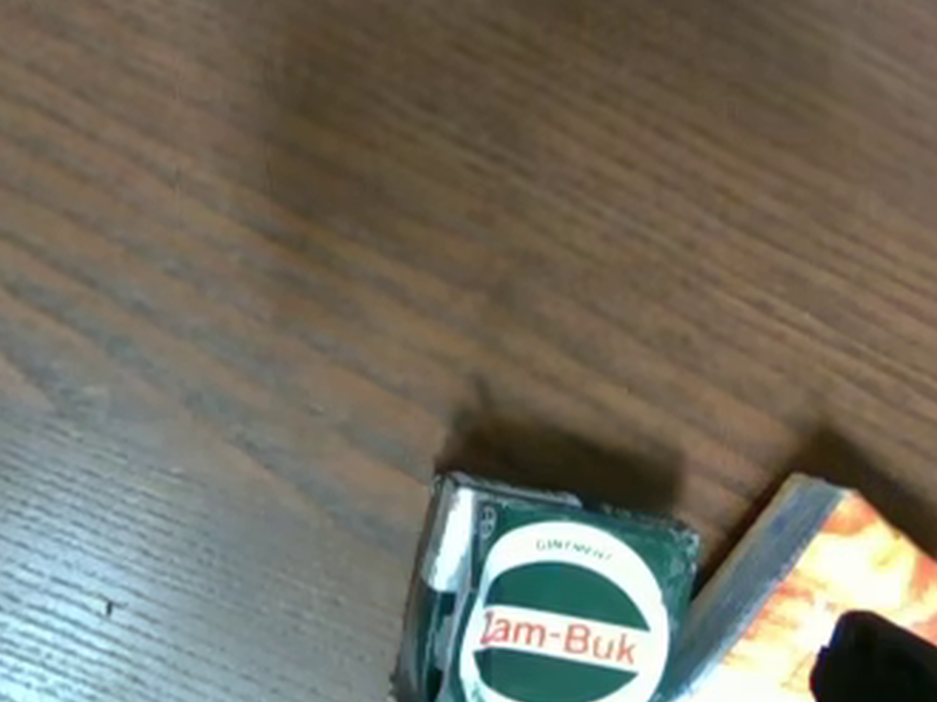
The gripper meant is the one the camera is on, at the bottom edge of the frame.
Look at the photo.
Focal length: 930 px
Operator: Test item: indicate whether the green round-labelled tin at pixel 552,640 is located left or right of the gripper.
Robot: right
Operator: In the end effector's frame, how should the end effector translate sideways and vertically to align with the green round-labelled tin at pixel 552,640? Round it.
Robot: right 5 centimetres and down 8 centimetres
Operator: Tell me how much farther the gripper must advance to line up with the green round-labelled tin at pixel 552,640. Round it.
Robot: 9 centimetres
